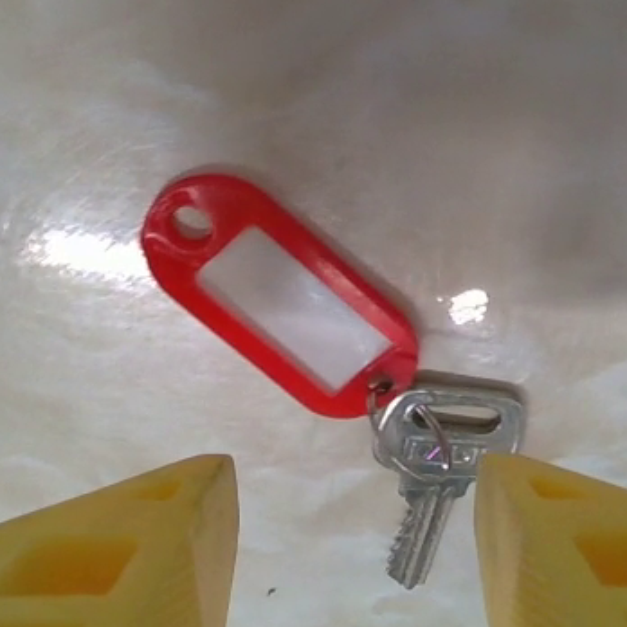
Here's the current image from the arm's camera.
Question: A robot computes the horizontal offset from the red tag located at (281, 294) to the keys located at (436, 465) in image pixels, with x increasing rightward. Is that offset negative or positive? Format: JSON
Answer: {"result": "positive"}

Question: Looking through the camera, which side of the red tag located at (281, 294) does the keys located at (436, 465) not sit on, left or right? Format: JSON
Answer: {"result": "left"}

